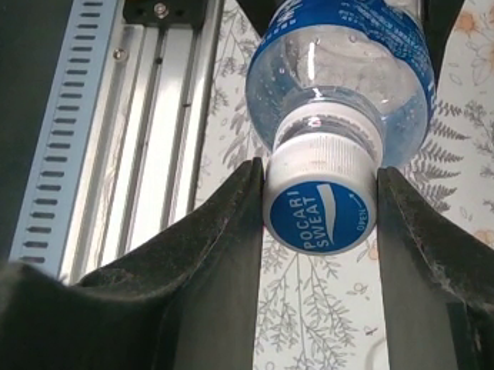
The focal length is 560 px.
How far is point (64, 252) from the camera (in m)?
0.418
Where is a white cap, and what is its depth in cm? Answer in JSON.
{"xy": [320, 179], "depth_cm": 13.4}
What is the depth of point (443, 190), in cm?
43.0
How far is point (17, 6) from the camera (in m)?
0.498
